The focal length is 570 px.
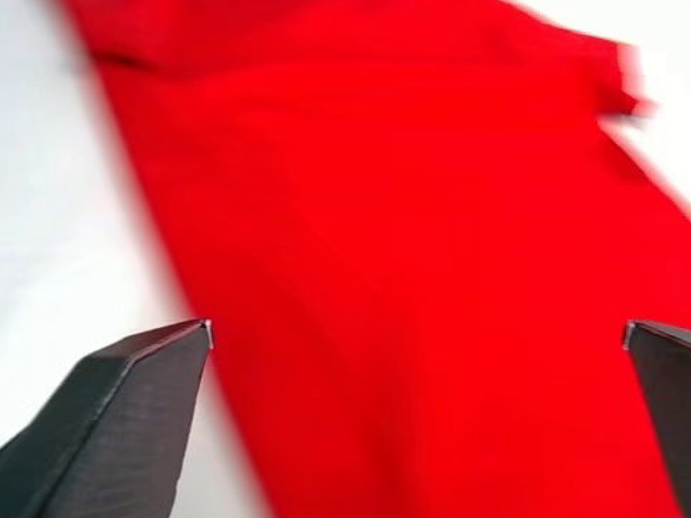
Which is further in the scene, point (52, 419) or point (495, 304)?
point (495, 304)

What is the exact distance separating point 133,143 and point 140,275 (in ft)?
0.260

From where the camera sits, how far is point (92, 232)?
23.6 cm

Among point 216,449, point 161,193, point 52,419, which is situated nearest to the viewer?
point 52,419

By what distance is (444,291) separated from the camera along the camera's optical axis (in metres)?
0.232

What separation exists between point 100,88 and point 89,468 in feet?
0.911

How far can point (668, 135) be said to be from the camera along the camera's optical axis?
354 mm

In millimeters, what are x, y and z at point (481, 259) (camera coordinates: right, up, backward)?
(61, 0, -249)

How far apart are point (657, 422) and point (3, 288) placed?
21.7 centimetres

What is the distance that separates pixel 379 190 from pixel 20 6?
0.240 meters

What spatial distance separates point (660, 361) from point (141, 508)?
3.17 inches

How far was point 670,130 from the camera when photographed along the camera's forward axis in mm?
358

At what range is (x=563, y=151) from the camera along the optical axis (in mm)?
322

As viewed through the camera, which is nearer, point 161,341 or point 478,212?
point 161,341

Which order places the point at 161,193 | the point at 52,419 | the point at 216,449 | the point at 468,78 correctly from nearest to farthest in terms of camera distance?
the point at 52,419 → the point at 216,449 → the point at 161,193 → the point at 468,78

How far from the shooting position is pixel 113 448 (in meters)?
0.068

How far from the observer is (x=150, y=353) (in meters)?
0.079

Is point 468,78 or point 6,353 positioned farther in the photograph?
point 468,78

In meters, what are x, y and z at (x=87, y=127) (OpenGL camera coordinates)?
(-0.122, 0.062, -0.278)

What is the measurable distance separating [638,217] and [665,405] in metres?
0.234

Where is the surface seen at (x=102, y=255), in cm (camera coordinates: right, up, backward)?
(-9.5, 0.1, -22.9)

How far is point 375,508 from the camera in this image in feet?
0.557

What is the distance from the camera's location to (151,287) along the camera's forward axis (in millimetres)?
221
